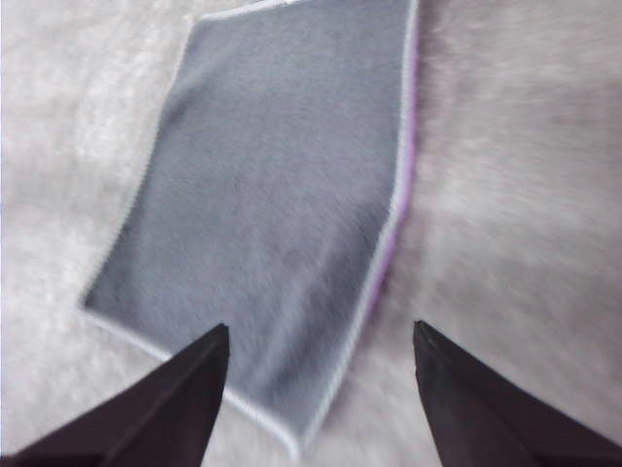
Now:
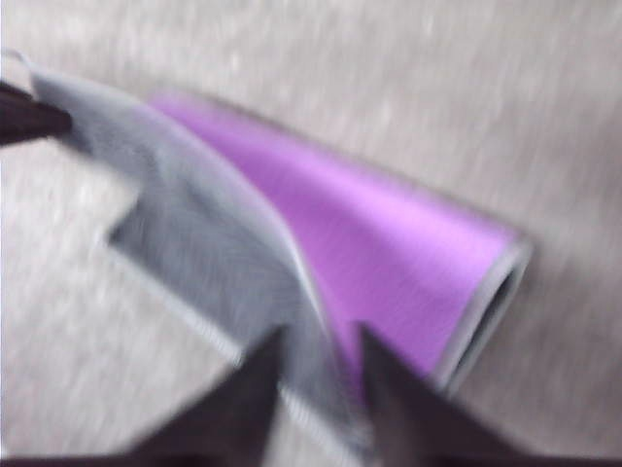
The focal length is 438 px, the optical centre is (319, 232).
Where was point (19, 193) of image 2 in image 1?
[16, 286]
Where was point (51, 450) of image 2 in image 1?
out of view
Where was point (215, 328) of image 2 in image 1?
hidden
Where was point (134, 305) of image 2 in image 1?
[122, 359]
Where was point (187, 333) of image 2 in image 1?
hidden
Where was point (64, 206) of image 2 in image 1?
[54, 288]
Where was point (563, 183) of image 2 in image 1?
[428, 170]
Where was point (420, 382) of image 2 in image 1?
on the gripper
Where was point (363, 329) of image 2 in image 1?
on the gripper
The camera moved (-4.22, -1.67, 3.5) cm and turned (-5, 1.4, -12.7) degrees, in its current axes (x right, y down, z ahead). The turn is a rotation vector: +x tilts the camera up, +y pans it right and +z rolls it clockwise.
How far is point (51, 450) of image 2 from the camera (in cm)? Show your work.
Same point in image 1: out of view, so can't triangulate
Depth: about 26.5 cm
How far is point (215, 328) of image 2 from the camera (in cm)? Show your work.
Same point in image 1: hidden, so can't triangulate
Depth: about 23.1 cm
